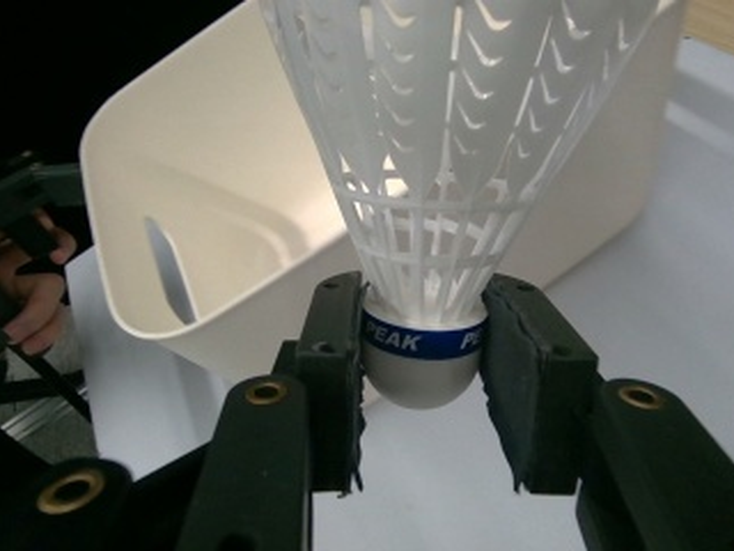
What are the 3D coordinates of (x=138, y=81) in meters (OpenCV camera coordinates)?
(-0.123, -0.105, 0.269)

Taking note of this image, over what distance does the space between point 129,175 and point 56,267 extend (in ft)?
0.340

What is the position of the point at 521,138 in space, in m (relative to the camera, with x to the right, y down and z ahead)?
(0.018, -0.016, 0.057)

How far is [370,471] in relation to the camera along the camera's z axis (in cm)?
27.1

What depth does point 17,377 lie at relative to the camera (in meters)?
1.331

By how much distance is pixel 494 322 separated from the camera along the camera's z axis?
8.3cm

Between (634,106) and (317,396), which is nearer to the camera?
(317,396)

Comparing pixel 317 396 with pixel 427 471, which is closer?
pixel 317 396

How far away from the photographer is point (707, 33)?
340mm

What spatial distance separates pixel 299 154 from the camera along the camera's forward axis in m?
0.349

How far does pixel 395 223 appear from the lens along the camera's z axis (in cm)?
6.5

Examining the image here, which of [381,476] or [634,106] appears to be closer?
[634,106]

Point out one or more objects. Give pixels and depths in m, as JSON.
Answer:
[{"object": "white plastic shuttlecock", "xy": [439, 173], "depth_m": 0.059}]

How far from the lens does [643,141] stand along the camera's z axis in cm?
22.0

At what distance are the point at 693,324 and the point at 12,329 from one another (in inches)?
15.14

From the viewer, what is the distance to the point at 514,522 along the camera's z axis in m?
0.235

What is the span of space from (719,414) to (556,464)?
0.669ft

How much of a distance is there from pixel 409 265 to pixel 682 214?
273 millimetres
